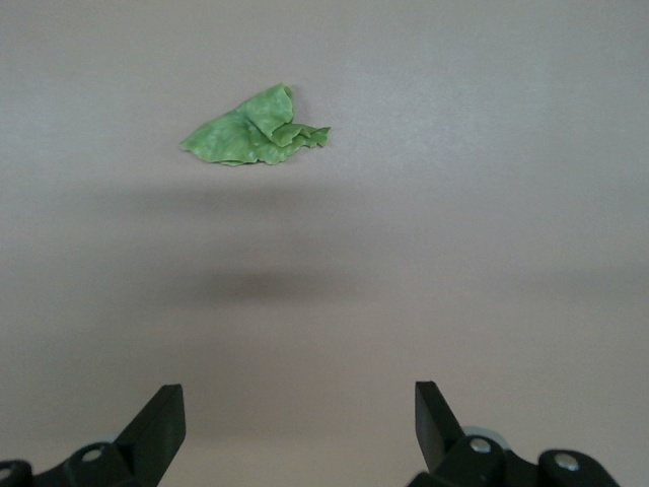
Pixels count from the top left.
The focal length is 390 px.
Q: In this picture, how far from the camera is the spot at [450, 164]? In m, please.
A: approx. 0.392 m
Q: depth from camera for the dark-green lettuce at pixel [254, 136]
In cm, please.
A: approx. 38.5 cm
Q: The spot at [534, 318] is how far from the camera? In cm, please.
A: approx. 42.5 cm
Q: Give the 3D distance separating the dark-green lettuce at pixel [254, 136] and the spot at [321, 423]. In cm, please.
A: approx. 33.2 cm
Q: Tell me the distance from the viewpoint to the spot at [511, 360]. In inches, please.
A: approx. 17.2 in
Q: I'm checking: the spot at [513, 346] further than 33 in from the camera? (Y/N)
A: N
